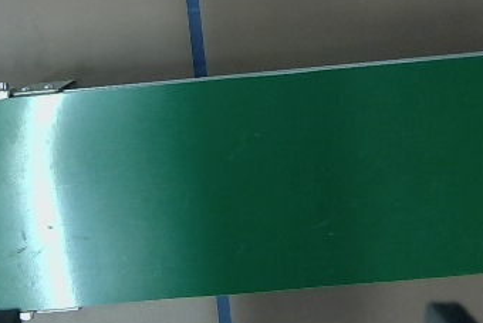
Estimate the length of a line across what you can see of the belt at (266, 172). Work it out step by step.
Real size: about 14.9 cm
Edges: (257, 74), (278, 289)
Size in pixels = sqrt((278 - 257)^2 + (289 - 74)^2) = 216 px
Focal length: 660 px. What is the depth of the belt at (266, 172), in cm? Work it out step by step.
Depth = focal length * real size / size in pixels = 660 * 14.9 / 216 = 45.5 cm
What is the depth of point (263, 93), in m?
0.44
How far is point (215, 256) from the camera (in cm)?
45.1
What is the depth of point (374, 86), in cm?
44.0
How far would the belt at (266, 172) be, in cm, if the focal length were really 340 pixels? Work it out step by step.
Depth = focal length * real size / size in pixels = 340 * 14.9 / 216 = 23.5 cm
